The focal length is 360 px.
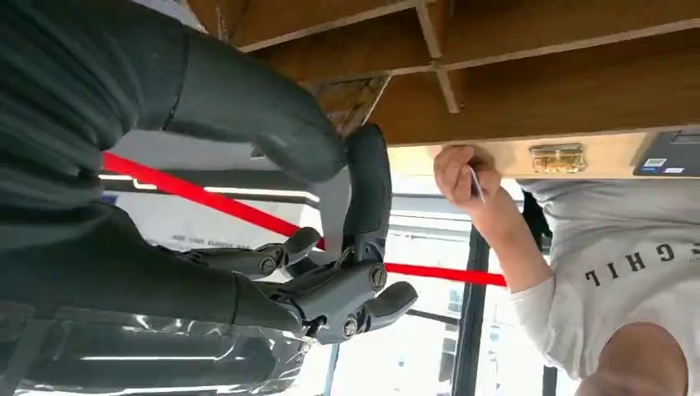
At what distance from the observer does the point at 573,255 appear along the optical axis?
0.770m

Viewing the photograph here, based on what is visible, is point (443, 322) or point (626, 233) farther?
point (443, 322)

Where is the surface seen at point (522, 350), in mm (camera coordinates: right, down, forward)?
(1433, 1253, 2967)

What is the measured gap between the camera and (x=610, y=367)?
62.2 centimetres

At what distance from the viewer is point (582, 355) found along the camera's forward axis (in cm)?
70.5

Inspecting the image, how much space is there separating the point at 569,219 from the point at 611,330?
255 mm

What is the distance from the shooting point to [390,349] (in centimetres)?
353.9

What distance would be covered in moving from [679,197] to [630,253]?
137mm

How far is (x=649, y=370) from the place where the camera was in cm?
58.6

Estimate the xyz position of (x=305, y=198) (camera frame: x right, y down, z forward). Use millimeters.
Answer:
(-420, -21, 3274)

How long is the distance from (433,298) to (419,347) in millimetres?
488

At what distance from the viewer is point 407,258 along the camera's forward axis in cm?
394.2

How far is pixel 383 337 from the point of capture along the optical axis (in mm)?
3610

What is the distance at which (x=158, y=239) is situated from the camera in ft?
12.629

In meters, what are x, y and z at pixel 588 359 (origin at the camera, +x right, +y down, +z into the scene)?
(0.468, 0.312, 0.695)

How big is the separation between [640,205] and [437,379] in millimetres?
3027

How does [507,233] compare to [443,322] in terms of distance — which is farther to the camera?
[443,322]

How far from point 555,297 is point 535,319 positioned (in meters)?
0.064

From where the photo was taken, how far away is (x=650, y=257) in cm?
67.1

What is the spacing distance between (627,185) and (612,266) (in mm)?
172
